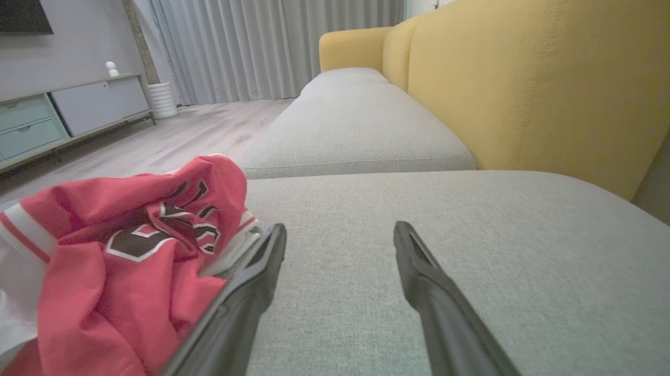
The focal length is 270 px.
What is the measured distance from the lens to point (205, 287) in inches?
6.30

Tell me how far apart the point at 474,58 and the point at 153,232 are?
0.745m

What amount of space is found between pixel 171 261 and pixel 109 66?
3262mm

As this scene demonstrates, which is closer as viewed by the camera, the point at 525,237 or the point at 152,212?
the point at 152,212

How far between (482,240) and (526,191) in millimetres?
142

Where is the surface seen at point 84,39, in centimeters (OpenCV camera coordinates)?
(-219.2, -130.3, 231.8)

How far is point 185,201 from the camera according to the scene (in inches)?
7.53

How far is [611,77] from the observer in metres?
0.420

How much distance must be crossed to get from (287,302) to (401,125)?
57.8 centimetres

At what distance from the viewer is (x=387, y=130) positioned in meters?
0.651

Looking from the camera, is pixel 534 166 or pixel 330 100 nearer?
pixel 534 166

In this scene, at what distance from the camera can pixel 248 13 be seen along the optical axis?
3.201 metres

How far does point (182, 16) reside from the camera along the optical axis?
3.240 meters

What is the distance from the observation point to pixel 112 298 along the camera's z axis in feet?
0.492

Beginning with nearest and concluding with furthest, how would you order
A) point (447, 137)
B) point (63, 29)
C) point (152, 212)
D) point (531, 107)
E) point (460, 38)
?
point (152, 212) → point (531, 107) → point (447, 137) → point (460, 38) → point (63, 29)

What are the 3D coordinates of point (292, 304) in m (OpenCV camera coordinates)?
(-0.032, 0.087, 0.193)

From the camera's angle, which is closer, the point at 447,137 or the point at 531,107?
the point at 531,107

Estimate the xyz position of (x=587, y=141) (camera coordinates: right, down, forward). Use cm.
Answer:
(45.3, -8.5, 46.9)

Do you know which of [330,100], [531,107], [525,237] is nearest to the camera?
[525,237]

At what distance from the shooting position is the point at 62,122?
5.990 ft

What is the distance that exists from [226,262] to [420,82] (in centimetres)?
120.6

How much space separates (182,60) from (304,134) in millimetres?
3644

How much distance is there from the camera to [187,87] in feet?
11.753
